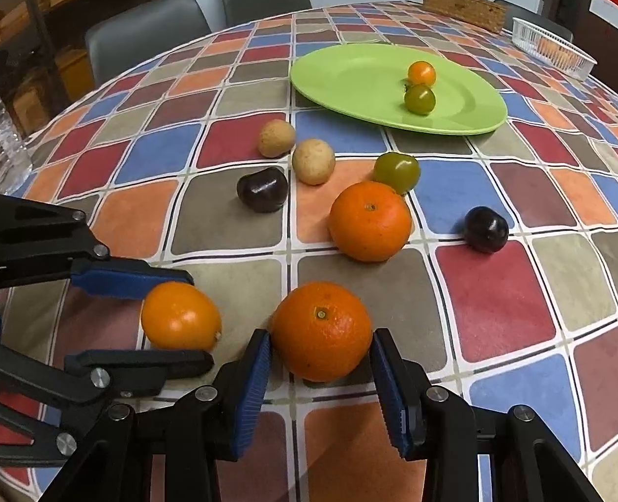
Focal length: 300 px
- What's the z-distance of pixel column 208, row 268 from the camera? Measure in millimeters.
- Roughly 157 mm from the viewpoint.
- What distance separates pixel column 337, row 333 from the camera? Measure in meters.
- Around 0.104 m.
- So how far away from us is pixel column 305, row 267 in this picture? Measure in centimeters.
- The camera is 15.6 cm from pixel column 305, row 267.
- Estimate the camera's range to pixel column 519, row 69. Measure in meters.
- 0.374 m.
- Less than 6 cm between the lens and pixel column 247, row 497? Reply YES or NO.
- NO
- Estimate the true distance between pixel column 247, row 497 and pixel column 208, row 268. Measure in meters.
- About 0.116 m, straight-line.
